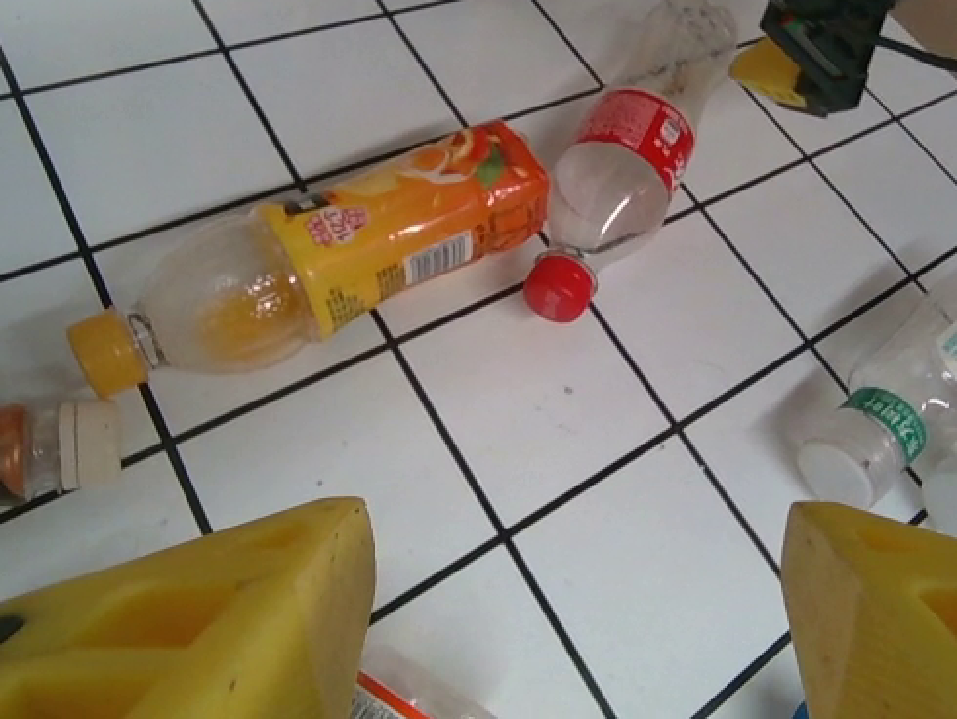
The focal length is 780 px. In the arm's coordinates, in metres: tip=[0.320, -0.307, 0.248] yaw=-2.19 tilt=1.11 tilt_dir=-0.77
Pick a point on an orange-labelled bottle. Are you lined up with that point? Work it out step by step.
Orange-labelled bottle: at (336, 253)
Spot straight below the gripper: (404, 701)
Error right in the image ≈ -0.047 m
Error up in the image ≈ 0.153 m
Image right, in the arm's axes = (cos(yaw), sin(yaw)) = (cos(-2.19), sin(-2.19)) = (-0.580, -0.814)
Image up, in the arm's axes = (-sin(yaw), cos(yaw)) = (0.814, -0.580)
Move = error right × image right + error up × image up = -0.047 × (-0.580, -0.814) + 0.153 × (0.814, -0.580) = (0.152, -0.050) m
Goal = tip + move = (0.320, -0.307) + (0.152, -0.050) = (0.472, -0.357) m
Distance to move = √(0.152² + (-0.050)²) = 0.160 m
Lined up (within 0.02 m)? 0.160 ≥ 0.02, so no
